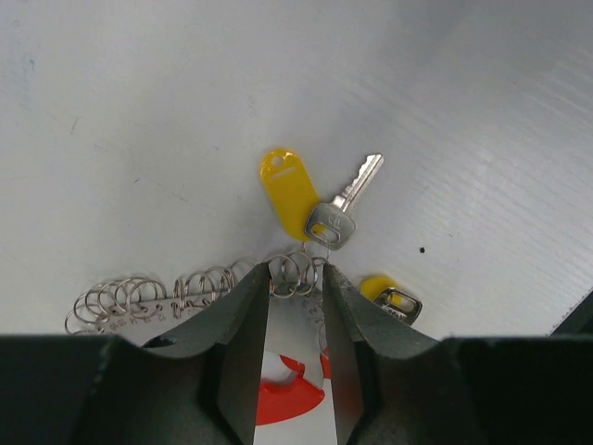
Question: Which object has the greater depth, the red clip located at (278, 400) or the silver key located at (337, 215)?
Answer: The red clip.

